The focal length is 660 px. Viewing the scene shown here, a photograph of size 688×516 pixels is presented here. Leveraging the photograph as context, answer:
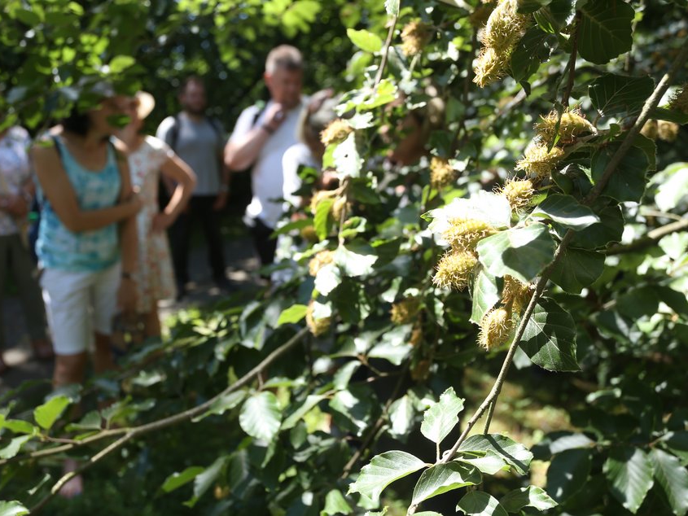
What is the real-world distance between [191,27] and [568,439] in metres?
2.09

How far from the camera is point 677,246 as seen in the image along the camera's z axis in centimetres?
184

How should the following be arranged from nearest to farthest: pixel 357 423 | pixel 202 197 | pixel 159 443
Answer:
pixel 357 423
pixel 159 443
pixel 202 197

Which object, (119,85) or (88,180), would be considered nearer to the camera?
(119,85)

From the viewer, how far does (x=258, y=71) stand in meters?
10.7

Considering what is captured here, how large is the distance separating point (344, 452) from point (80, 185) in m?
2.06

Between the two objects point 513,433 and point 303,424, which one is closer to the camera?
point 303,424

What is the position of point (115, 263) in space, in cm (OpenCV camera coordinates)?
(-113, 3, 325)

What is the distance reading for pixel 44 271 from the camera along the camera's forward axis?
3075mm

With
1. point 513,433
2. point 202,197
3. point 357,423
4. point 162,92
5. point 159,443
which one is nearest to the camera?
point 357,423

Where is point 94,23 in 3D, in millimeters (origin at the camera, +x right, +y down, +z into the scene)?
(-840, -792, 2227)

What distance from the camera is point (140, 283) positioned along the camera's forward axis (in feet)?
12.4

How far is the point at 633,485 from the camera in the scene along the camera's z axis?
1.33 metres

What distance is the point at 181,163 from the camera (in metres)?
4.17

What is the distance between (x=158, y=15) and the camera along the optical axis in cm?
311

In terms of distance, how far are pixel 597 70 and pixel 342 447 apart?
3.85 ft

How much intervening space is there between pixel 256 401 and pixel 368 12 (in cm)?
238

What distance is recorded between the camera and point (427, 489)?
77 cm

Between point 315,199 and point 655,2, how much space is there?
7.38 ft

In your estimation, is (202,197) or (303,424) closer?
(303,424)

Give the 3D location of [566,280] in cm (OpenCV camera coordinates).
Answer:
(28, 3, 83)

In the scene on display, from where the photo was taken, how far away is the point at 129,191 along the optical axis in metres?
3.24

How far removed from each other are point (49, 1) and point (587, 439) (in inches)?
86.0
